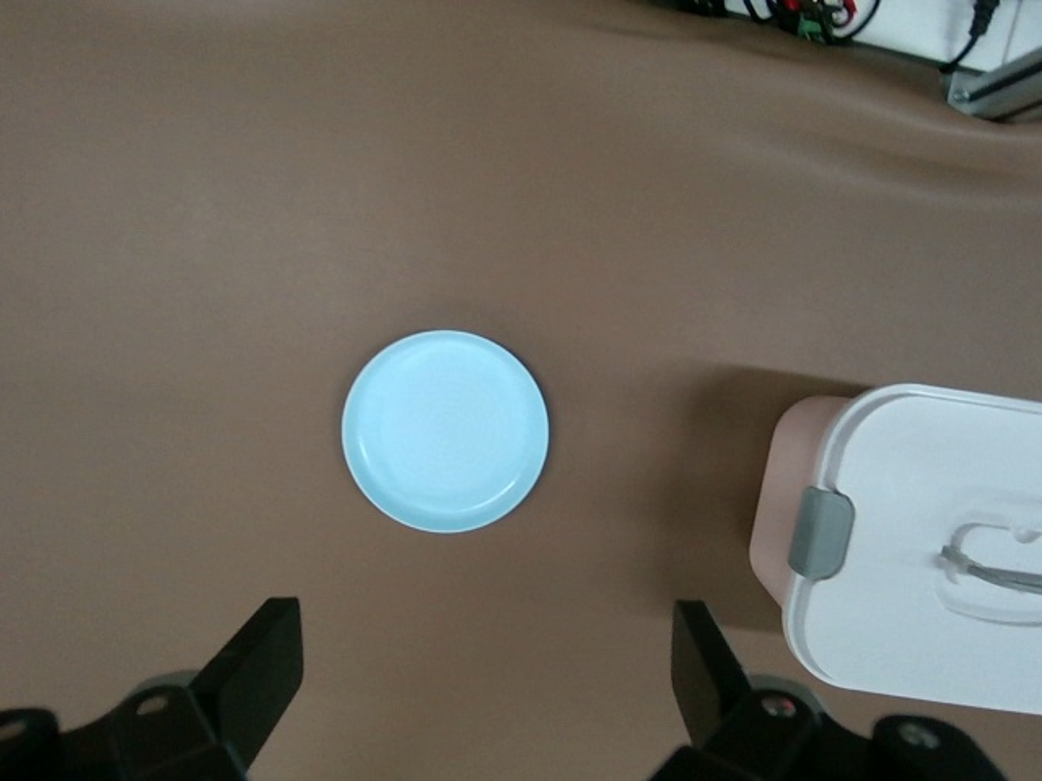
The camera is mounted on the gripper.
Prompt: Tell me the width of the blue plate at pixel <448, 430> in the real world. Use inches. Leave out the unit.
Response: 7

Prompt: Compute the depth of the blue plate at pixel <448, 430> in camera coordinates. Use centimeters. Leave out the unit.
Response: 59

